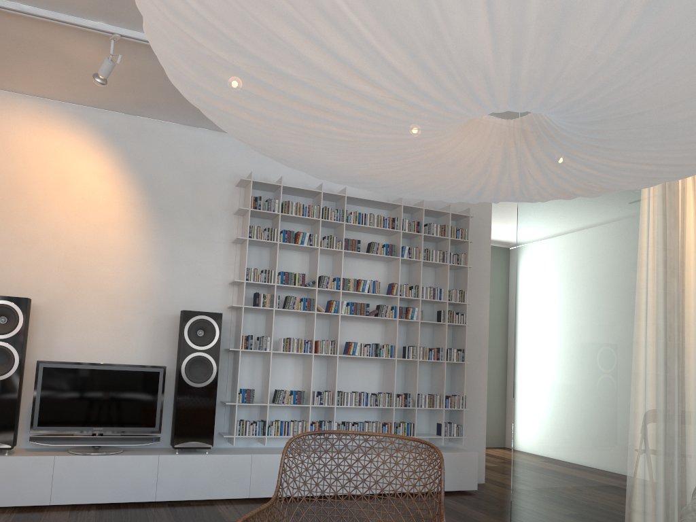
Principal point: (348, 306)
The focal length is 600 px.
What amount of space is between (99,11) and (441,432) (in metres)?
3.87

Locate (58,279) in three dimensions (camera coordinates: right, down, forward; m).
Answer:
(-2.05, -0.19, 4.25)

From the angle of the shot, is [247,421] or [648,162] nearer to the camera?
[648,162]

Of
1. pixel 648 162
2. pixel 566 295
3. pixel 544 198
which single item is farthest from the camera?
pixel 566 295

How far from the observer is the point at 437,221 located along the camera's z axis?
5.45 m

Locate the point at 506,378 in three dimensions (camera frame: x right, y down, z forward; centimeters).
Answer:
(218, 99, 829)

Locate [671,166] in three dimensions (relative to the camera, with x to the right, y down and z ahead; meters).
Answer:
(0.70, -0.30, 1.30)

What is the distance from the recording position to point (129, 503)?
4.06 metres

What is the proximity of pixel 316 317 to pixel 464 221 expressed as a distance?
1.62 meters

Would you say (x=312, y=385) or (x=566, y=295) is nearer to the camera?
(x=566, y=295)

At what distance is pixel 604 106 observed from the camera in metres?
1.02

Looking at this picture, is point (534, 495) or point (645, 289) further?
point (534, 495)

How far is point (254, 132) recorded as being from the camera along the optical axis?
130 cm

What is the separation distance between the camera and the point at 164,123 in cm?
461

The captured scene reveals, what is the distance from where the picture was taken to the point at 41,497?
12.5 feet

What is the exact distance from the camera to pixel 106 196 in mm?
4409

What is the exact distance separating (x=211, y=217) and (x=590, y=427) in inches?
128

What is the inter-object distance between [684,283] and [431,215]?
3.35 metres

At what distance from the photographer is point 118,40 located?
3.45 metres

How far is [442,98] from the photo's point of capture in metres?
1.01

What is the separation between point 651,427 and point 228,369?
318 centimetres

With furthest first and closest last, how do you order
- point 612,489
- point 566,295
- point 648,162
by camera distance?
point 566,295
point 612,489
point 648,162

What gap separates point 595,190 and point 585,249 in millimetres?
1183
